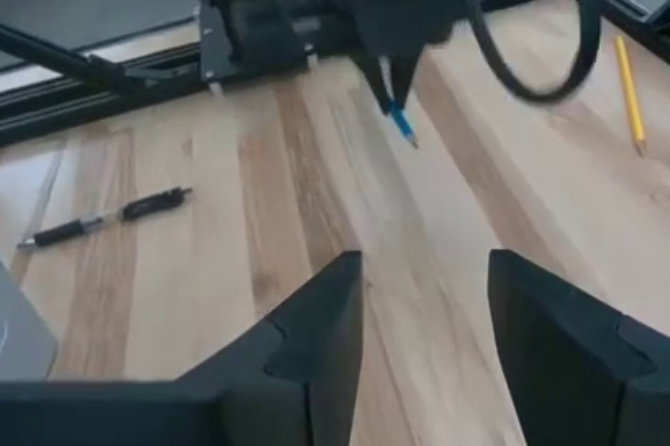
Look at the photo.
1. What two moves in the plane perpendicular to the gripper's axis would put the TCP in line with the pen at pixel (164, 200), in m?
0.187 metres to the left, 0.119 metres down.
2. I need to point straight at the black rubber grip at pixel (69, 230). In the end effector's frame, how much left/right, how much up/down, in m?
0.263 metres to the left, 0.139 metres down.
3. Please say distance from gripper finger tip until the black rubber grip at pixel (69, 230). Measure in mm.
Approx. 420 millimetres.
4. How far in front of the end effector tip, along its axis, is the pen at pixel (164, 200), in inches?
Approx. 12.3 inches.
